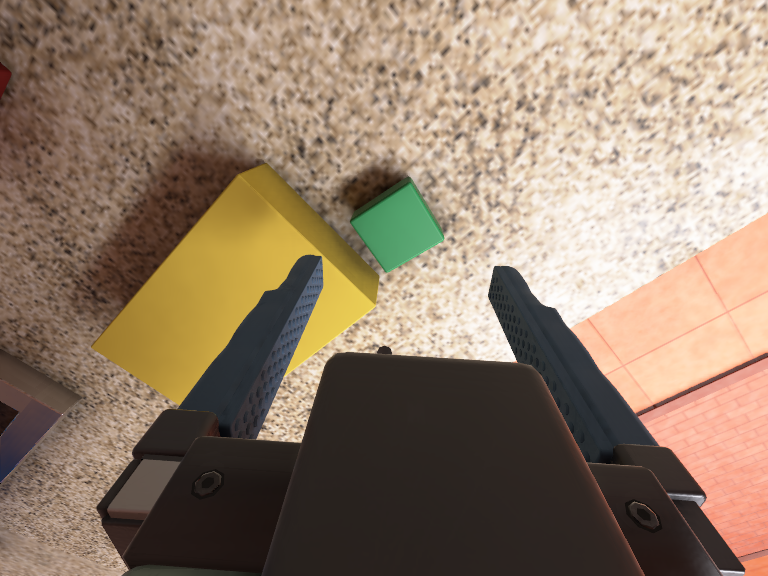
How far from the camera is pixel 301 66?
0.200m

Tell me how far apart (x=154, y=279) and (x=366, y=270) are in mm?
136

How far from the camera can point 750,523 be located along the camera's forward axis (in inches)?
74.02

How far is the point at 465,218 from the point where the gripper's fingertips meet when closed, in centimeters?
9.2

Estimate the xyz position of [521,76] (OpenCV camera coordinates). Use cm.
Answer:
(7.8, -12.0, 19.7)

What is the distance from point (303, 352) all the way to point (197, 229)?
103 mm

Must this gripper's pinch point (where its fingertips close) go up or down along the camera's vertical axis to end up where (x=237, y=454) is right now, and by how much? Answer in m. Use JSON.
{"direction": "down", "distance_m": 0.034}

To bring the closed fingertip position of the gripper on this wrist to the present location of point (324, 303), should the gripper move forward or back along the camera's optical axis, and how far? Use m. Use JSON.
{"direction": "forward", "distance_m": 0.053}

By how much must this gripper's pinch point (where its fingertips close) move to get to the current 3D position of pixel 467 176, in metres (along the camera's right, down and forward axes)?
(0.043, -0.066, 0.056)

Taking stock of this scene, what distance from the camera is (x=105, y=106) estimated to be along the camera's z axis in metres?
0.215

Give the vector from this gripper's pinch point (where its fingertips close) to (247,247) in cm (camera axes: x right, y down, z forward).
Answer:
(-9.2, -1.8, 3.8)

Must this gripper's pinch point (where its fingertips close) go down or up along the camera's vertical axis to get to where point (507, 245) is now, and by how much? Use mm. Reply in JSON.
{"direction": "up", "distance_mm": 24}

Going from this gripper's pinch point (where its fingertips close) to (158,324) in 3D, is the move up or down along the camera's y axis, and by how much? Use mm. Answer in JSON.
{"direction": "down", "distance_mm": 31}

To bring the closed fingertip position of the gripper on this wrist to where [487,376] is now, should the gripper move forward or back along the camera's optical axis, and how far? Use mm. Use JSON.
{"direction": "back", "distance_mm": 121}

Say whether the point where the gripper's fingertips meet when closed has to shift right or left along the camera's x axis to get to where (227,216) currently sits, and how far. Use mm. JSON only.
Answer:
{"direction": "left", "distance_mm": 100}

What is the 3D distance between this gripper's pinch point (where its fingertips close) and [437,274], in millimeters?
94

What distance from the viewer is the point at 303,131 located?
8.51 inches

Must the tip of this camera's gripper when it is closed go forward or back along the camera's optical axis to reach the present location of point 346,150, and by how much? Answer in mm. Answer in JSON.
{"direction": "forward", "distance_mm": 52}

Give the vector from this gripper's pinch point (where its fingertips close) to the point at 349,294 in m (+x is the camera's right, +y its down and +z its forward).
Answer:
(-0.033, 0.010, 0.049)

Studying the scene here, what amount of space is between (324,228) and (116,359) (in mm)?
181
